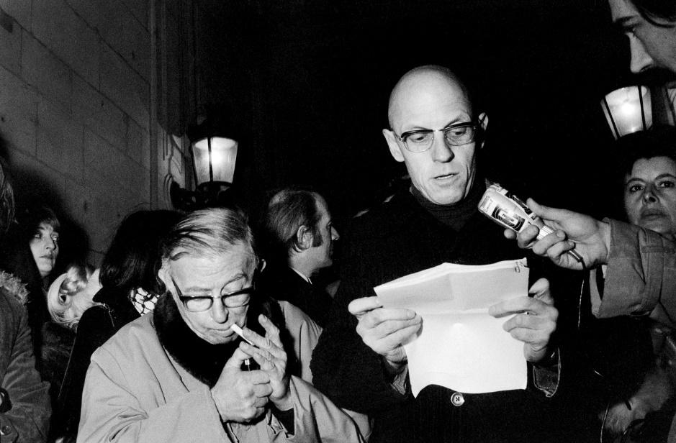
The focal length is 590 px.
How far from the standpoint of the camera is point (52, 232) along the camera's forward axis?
8.63ft

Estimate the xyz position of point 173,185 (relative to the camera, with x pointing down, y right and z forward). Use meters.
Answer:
(-0.32, -1.48, 5.27)

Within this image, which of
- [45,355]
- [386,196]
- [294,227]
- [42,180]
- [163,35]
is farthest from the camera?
[163,35]

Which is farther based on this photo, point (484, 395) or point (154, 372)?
point (154, 372)

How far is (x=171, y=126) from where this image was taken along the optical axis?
5402mm

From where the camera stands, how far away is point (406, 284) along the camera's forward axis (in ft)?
4.80

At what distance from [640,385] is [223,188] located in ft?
11.9

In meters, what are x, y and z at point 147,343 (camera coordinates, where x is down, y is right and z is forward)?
(0.45, -0.70, 2.15)

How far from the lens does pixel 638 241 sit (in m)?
1.75

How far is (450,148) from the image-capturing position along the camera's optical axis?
1.85 m

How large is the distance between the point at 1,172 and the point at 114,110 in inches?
82.1

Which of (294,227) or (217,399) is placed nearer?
(217,399)

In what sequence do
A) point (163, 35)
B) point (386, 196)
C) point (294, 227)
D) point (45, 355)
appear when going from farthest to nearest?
point (163, 35) > point (386, 196) > point (294, 227) > point (45, 355)

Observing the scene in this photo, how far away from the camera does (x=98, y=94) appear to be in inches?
148

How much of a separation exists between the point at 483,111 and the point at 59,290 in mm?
1974

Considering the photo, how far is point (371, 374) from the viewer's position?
1.64m

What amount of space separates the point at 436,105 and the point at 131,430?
4.67 ft

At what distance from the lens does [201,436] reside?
6.16 feet

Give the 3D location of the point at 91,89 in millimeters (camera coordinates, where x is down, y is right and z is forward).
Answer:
(-820, -1528, 3641)

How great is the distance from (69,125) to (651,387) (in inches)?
123

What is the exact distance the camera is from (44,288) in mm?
2471

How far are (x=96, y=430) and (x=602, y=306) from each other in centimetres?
165

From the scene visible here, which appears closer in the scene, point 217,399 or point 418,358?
point 418,358
